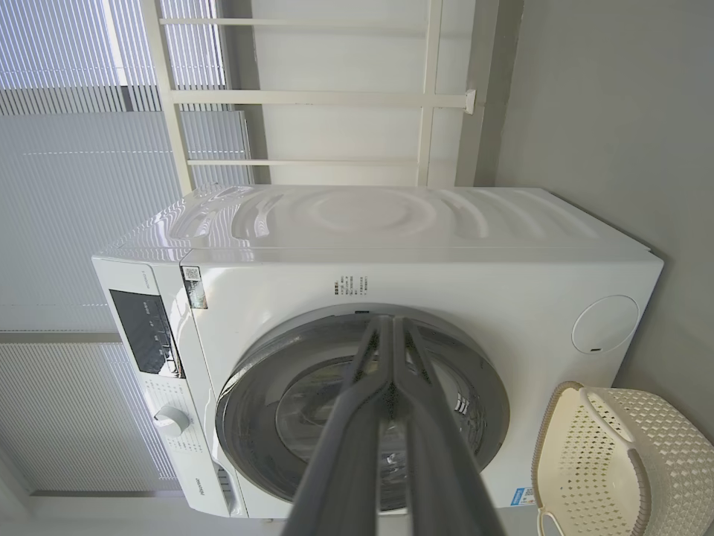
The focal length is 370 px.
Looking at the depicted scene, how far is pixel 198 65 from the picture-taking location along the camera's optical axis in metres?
1.09

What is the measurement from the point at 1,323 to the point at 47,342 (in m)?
0.19

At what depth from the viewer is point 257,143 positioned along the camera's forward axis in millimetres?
1167

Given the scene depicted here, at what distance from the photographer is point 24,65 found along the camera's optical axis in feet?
3.65

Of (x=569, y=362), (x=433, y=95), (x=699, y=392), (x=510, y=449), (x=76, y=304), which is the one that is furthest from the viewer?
(x=76, y=304)

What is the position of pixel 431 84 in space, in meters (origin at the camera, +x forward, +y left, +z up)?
(1.056, -0.219, 0.539)

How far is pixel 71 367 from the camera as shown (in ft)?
5.37

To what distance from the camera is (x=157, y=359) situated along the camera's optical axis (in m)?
0.56

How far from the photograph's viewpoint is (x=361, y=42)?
106.8 centimetres

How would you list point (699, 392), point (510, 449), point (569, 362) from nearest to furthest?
point (699, 392) < point (569, 362) < point (510, 449)

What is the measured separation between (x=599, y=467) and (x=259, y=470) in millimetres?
579

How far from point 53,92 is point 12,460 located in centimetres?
194.2

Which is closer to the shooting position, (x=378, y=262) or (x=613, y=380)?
(x=378, y=262)

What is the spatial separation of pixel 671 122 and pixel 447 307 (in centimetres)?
40.6

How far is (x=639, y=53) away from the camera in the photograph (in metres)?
0.53

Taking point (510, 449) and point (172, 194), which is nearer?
point (510, 449)

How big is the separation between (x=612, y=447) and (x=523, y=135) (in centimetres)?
75.7

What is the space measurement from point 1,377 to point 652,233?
240.2cm

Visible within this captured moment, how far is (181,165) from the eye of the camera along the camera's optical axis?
1.09 metres

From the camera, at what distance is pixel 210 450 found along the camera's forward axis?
0.65 metres

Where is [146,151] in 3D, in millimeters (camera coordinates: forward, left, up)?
(1220, 683, 379)

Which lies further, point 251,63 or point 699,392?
point 251,63

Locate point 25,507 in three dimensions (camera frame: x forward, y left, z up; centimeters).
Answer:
(198.1, 179.2, -129.3)
